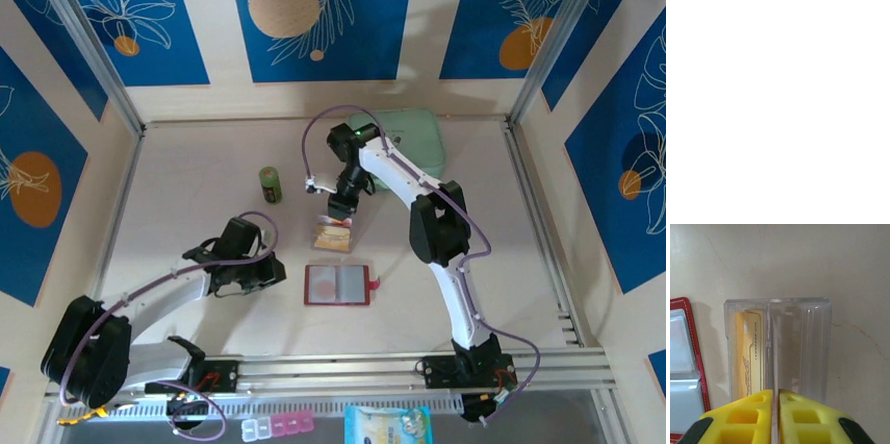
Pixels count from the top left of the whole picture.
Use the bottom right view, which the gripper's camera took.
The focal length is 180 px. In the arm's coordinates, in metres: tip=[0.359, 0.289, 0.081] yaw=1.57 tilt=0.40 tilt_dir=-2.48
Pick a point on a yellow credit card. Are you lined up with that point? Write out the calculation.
Yellow credit card: at (749, 357)
Going straight down, the gripper lands at: (791, 366)
Offset right in the picture ~ -0.032 m
Offset up in the picture ~ 0.009 m
Picture right, in the arm's axes = (cos(yaw), sin(yaw)) = (cos(1.57), sin(1.57)) = (0.001, 1.000)
Picture up, in the arm's axes = (-sin(yaw), cos(yaw)) = (-1.000, 0.001)
Move = offset right * picture right + offset up * picture up = -0.032 * (0.001, 1.000) + 0.009 * (-1.000, 0.001) = (-0.009, -0.032) m
Goal = tip + move = (0.359, 0.289) + (-0.009, -0.032) = (0.350, 0.257) m
Distance to move = sqrt((-0.009)**2 + (-0.032)**2) = 0.033 m
Lined up (within 0.02 m)? 0.033 >= 0.02, so no
